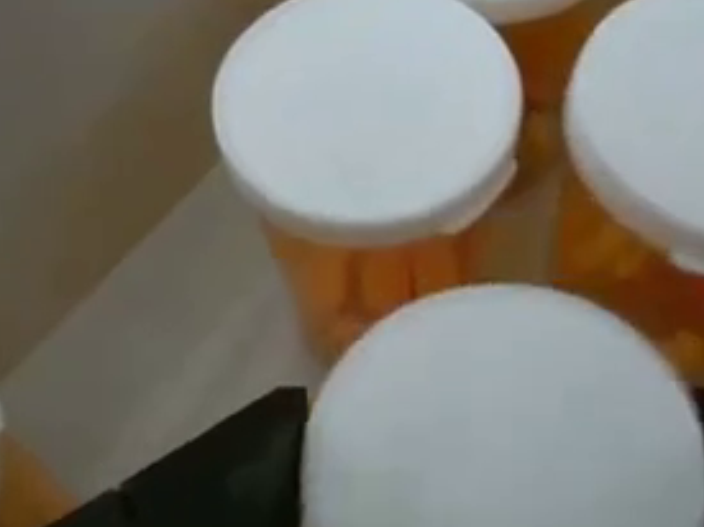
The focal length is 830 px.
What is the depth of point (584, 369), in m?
0.092
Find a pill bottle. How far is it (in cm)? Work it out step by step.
Position in the image: (369, 78)
Edge pixels: (256, 206), (514, 77)
Apparent size = sqrt((514 - 256)^2 + (206 - 77)^2) = 288 px
Real size: about 4.1 cm
Distance from the camera = focal length * real size / apparent size = 830 * 4.1 / 288 = 11.8 cm
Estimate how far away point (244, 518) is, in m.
0.080
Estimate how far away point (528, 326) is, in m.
0.095
